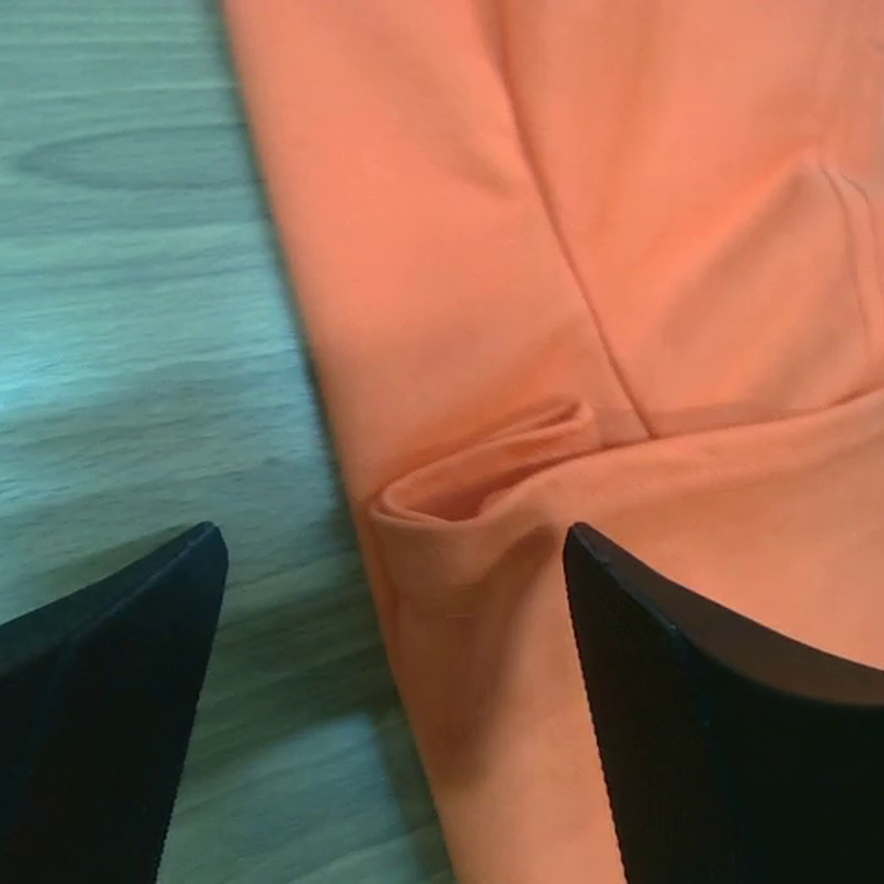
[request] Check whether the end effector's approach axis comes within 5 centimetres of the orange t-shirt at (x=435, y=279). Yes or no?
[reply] Yes.
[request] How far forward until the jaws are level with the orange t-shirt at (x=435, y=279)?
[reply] 5.4 centimetres.
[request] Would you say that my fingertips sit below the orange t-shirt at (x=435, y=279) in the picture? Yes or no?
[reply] Yes.
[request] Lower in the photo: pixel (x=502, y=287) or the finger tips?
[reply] The finger tips.
